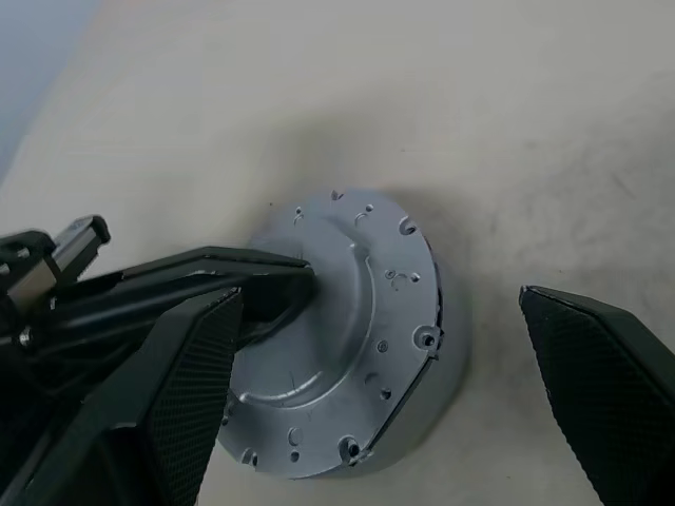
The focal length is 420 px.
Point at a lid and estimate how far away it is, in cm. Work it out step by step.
Pixel: (354, 317)
Endpoints: (315, 474), (363, 191)
Size in pixels = sqrt((363 - 315)**2 + (474 - 191)**2) = 287 px
True size ~ 8.9 cm
Distance = focal length * true size / size in pixels = 420 * 8.9 / 287 = 13.0 cm
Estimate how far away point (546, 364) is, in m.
0.09
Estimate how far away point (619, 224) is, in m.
0.13
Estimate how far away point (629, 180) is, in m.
0.13
